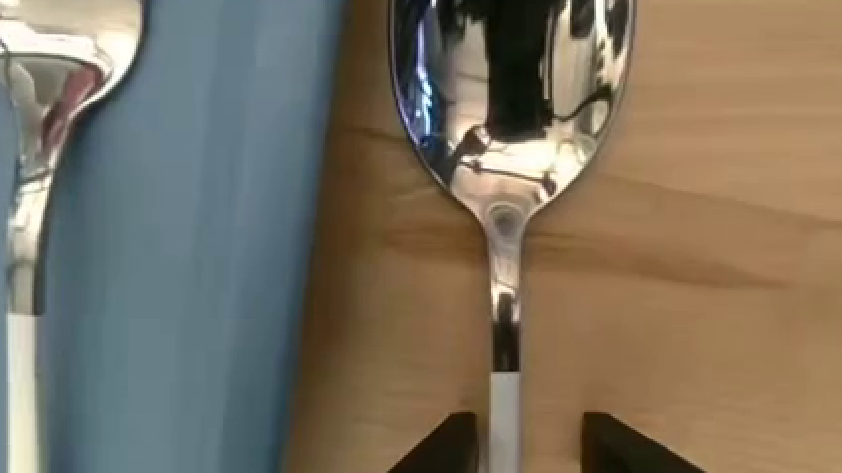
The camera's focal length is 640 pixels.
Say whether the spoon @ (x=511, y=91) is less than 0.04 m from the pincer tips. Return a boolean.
False
